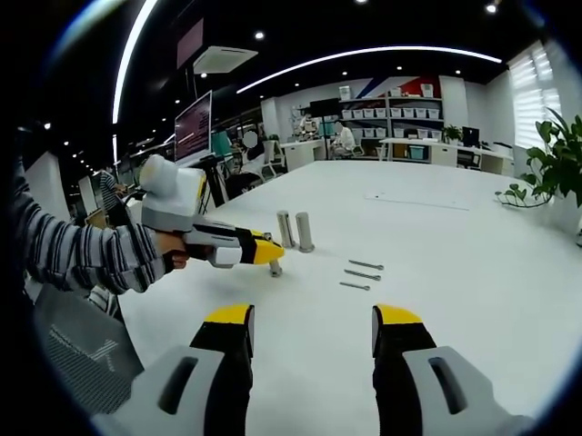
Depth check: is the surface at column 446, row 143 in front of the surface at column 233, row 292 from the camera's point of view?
Nope.

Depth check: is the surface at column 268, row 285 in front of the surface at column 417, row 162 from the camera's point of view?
Yep.

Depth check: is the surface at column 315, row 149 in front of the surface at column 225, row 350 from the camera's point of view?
Nope.

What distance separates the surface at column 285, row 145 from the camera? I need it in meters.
3.56 m.

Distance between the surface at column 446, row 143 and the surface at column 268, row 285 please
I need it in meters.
3.38 m.

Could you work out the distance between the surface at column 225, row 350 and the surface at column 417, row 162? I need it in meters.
4.85 m.

